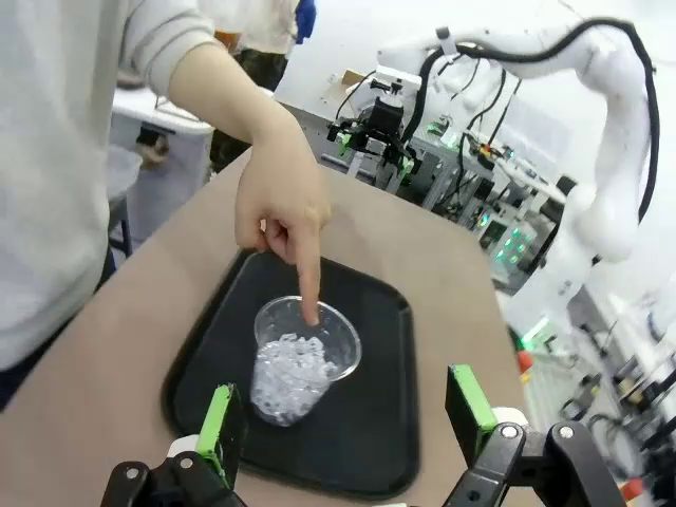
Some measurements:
Along the viewing direction, how far away is the surface at <540, 120>?
about 83.9 in

The surface at <363, 134> is how far from the camera?
about 22.4 in

What distance separates the surface at <151, 339> from the camera?
about 14.5 in

